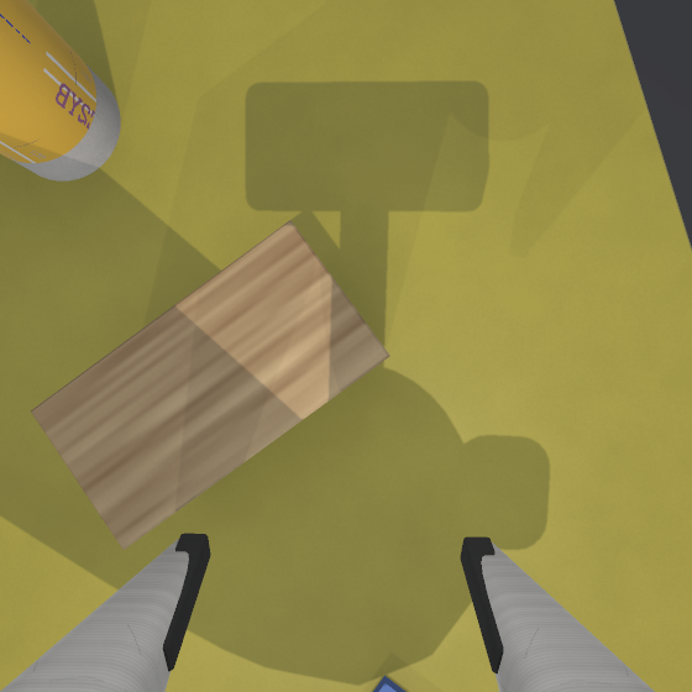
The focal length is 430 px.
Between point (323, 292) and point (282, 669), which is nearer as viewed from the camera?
point (323, 292)

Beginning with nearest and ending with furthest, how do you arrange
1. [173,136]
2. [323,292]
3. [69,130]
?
[323,292]
[69,130]
[173,136]

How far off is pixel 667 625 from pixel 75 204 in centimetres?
26.1

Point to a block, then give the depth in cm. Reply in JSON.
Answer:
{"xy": [209, 384], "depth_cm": 11.3}

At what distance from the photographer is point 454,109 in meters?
0.160

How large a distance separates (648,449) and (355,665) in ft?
0.420

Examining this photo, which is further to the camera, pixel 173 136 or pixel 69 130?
pixel 173 136

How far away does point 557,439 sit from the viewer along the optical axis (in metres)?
0.153

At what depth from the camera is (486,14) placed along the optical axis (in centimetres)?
16.1

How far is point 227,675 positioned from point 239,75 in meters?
0.220

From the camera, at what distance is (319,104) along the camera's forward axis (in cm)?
16.2

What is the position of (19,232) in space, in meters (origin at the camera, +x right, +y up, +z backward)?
(-0.124, 0.043, -0.165)

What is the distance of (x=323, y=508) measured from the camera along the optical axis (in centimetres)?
15.6

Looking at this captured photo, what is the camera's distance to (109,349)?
0.531ft

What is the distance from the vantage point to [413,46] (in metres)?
0.161

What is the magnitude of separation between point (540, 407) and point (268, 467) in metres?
0.100

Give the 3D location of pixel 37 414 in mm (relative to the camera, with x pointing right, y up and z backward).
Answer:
(-81, -18, -114)

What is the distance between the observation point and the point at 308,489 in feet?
0.514
